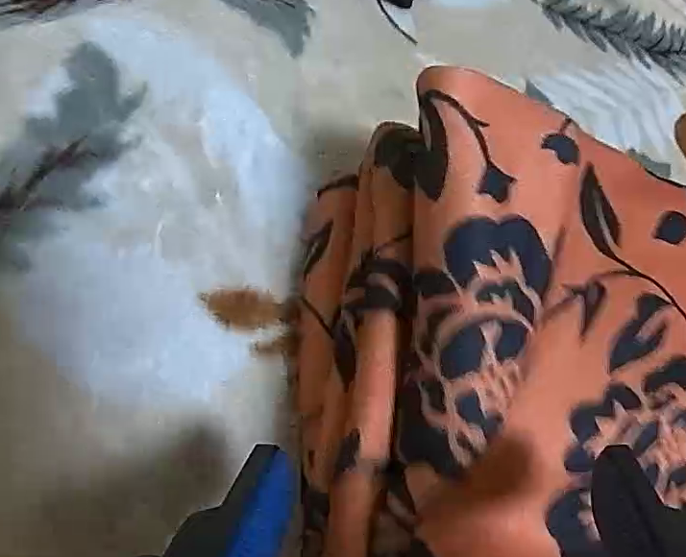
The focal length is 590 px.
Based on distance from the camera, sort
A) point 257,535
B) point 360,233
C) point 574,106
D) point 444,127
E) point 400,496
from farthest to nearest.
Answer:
point 574,106 → point 360,233 → point 444,127 → point 400,496 → point 257,535

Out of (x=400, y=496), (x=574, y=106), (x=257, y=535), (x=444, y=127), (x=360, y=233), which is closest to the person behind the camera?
(x=257, y=535)

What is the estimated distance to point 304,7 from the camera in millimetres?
238

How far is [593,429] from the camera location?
13.5cm

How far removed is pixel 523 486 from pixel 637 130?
0.29 m

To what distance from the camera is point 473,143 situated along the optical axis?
0.498 feet

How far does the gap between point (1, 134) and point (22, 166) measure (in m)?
0.01

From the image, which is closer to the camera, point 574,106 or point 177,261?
point 177,261

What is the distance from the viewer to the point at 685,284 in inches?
6.67

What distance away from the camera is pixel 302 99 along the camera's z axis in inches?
8.70

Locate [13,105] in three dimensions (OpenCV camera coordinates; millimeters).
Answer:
(-94, -48, 143)

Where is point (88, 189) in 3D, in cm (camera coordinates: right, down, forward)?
(-6.7, -2.3, 14.3)

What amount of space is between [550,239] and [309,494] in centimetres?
9.3

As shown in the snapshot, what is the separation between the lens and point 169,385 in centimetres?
14.6

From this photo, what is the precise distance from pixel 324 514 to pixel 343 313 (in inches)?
2.19

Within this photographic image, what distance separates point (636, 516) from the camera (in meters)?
0.08

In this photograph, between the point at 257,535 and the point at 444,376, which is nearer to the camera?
the point at 257,535

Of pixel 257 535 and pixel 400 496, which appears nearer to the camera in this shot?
pixel 257 535

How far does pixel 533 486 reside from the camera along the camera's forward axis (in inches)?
4.77

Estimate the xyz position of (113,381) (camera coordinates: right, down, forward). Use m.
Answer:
(-0.057, 0.024, 0.136)

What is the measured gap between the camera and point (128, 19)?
16.5 cm

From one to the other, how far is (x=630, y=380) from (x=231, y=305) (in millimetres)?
114

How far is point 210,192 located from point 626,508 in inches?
5.41
